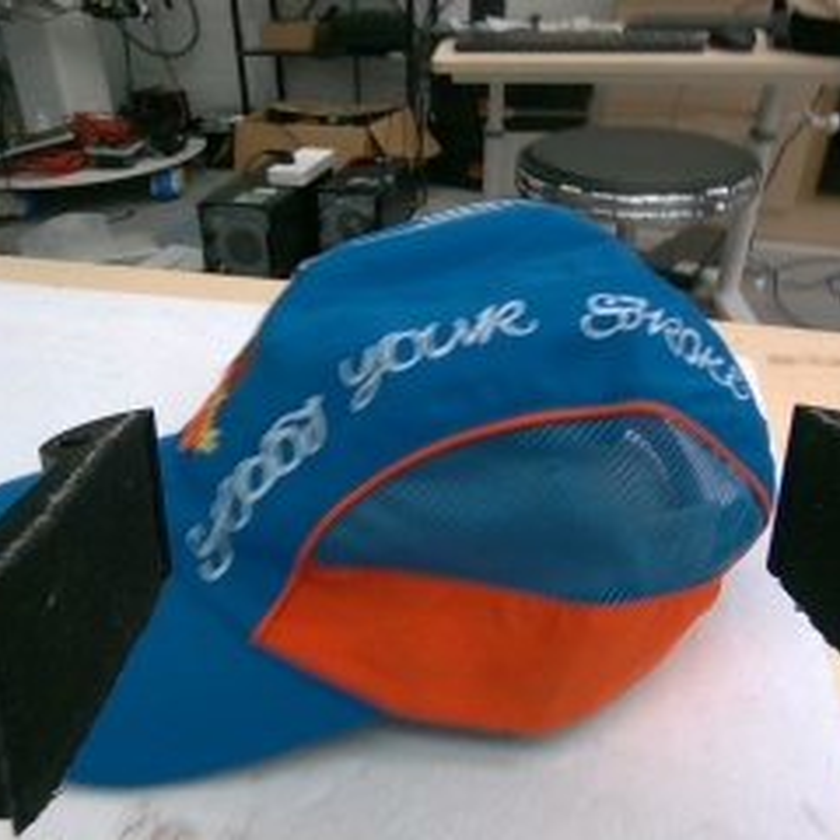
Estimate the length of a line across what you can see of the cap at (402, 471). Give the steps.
Physical span ≈ 13.7 cm
Edge pixels: (372, 236), (434, 722)
Span in pixels = √((434 − 372)² + (722 − 236)²) = 490 px
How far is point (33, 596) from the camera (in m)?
0.069
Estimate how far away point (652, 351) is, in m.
0.185
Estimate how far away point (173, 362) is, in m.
0.376
